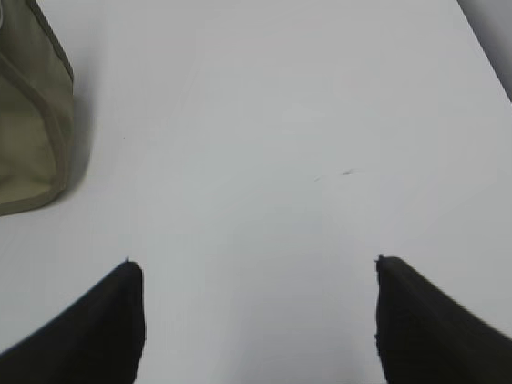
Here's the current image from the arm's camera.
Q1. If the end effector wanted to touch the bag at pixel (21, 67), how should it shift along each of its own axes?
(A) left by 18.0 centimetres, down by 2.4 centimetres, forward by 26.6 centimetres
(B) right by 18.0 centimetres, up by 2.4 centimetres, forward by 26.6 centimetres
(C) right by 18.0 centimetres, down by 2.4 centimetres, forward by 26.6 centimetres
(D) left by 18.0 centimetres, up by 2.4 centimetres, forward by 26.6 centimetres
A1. (D) left by 18.0 centimetres, up by 2.4 centimetres, forward by 26.6 centimetres

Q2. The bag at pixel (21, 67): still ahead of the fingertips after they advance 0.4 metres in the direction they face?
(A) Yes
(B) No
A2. (B) No

